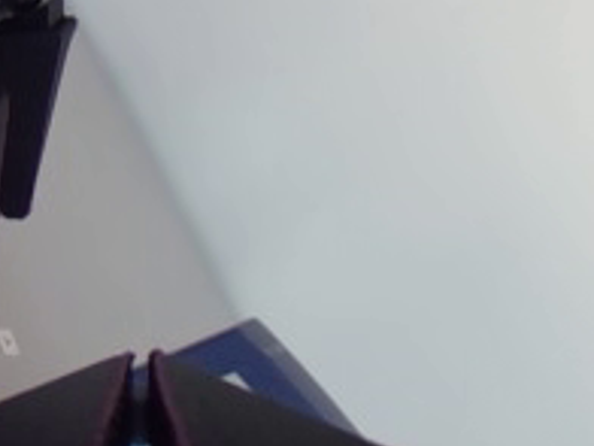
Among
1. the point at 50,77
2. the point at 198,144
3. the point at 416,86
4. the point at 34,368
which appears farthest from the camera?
the point at 198,144

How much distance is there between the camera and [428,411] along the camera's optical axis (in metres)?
0.699

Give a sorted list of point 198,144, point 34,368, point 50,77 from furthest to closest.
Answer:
point 198,144
point 34,368
point 50,77

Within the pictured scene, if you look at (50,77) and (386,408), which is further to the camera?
(386,408)

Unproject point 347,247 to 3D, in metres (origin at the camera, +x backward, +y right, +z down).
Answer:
(-0.739, 0.054, 0.026)

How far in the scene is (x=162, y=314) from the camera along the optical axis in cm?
61.1

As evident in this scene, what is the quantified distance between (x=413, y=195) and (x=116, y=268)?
1.046ft

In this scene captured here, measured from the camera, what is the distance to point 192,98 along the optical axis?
80.3 cm

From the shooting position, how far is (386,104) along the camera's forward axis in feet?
2.423

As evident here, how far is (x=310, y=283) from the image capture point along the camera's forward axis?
2.452 feet

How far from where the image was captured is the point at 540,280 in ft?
2.227

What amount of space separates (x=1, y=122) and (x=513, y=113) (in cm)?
61.7

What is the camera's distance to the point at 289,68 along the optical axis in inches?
30.39

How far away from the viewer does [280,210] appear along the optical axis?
0.763 metres

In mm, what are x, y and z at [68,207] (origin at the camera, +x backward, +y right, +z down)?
(-564, -194, -12)

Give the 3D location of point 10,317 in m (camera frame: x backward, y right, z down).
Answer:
(-0.417, -0.183, 0.063)

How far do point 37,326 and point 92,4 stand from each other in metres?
0.566

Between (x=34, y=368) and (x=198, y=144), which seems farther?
(x=198, y=144)

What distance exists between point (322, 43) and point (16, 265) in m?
0.449

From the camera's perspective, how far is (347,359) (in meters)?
0.728

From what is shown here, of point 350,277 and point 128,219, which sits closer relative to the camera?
point 128,219

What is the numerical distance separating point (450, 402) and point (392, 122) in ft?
0.980

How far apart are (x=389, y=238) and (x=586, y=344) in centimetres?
23.9
